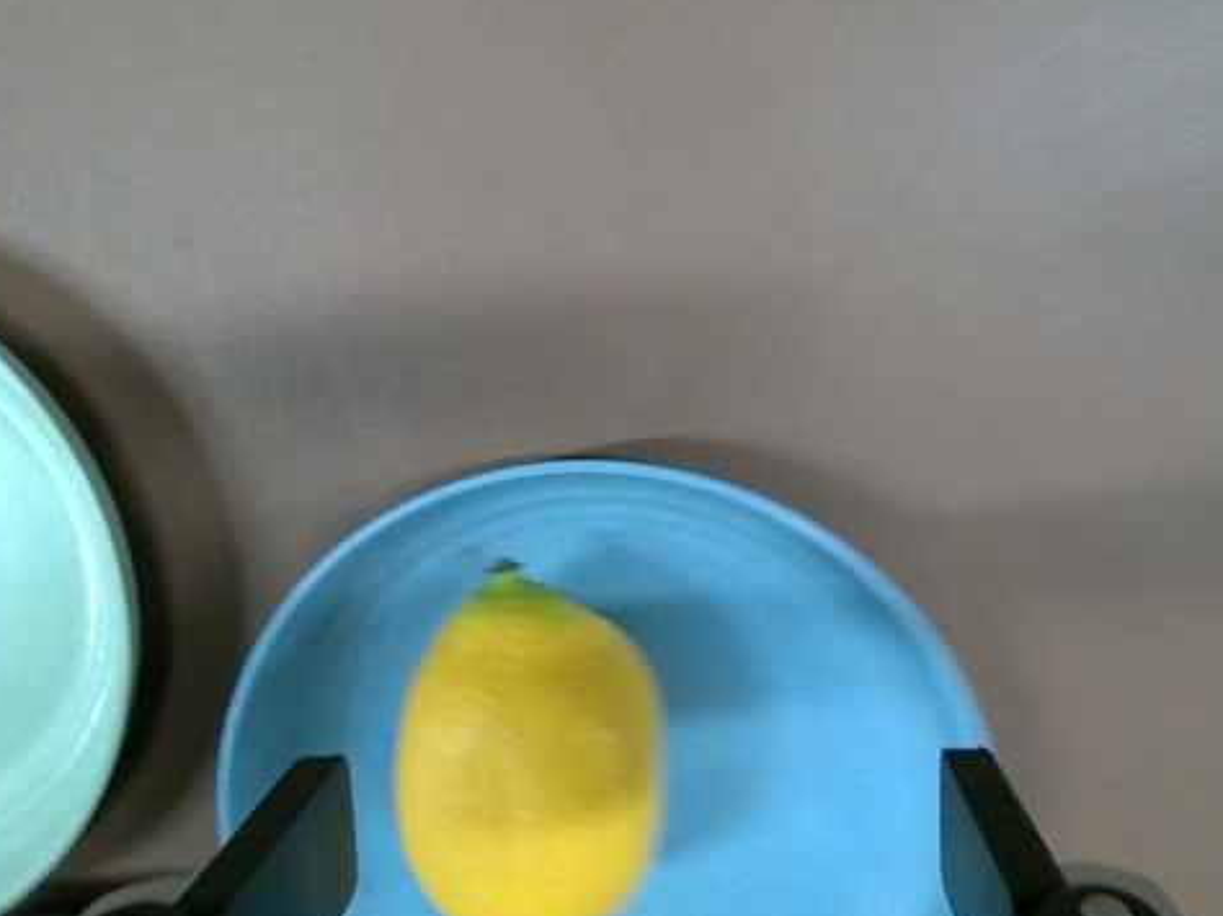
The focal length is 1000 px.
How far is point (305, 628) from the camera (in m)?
0.249
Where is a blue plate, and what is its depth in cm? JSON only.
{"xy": [793, 899], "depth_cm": 27.0}
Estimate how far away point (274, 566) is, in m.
0.268
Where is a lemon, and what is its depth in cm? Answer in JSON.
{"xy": [530, 757], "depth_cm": 21.0}
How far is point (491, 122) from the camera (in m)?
0.247
